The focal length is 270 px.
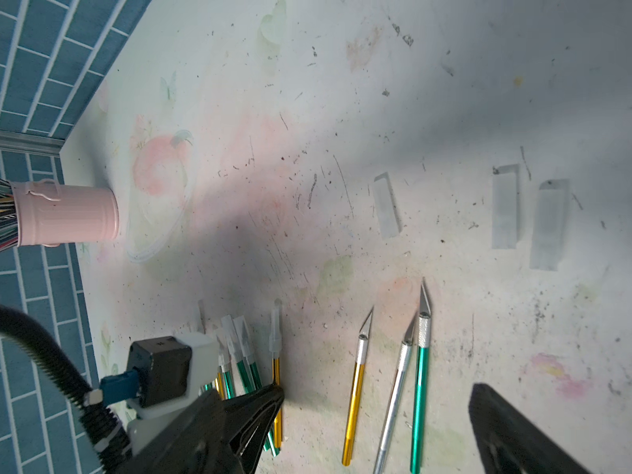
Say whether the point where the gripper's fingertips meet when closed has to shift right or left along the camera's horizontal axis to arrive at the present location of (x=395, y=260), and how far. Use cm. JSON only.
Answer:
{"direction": "right", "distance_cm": 5.1}

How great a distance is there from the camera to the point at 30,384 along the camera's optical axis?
24.54 inches

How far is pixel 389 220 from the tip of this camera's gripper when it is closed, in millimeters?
129

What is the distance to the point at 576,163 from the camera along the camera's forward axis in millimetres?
130

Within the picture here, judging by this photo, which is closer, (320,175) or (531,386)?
(531,386)

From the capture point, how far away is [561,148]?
0.134m

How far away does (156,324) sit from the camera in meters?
0.451

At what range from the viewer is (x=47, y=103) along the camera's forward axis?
59.6 cm

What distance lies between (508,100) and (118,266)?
2.051ft

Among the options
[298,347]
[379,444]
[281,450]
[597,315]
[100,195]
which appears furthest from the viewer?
[100,195]

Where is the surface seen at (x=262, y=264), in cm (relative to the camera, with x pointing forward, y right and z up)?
(28.6, -5.4, -2.7)

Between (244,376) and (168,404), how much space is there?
14.3 cm

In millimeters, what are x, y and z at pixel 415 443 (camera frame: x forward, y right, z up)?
(189, 75, -144)

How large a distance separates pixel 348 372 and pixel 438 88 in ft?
0.705

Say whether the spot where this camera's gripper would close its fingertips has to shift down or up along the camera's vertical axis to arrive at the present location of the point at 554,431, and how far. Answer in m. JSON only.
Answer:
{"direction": "down", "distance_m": 0.053}

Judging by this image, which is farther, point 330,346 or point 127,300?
point 127,300

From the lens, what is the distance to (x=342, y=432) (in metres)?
0.237

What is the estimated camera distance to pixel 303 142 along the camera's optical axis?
0.242 metres

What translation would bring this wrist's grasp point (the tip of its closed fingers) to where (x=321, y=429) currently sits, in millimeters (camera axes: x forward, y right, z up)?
(158, -3, -119)

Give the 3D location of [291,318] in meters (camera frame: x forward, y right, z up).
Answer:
(0.266, -0.023, -0.076)

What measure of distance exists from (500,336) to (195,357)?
0.195m

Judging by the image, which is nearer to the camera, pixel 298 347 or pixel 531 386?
pixel 531 386

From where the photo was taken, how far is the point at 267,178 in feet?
0.894

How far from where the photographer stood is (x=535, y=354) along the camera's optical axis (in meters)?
0.145

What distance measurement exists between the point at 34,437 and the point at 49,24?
2.419ft

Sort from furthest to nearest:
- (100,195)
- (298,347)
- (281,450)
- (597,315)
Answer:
(100,195) → (281,450) → (298,347) → (597,315)

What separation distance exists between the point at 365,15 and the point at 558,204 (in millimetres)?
177
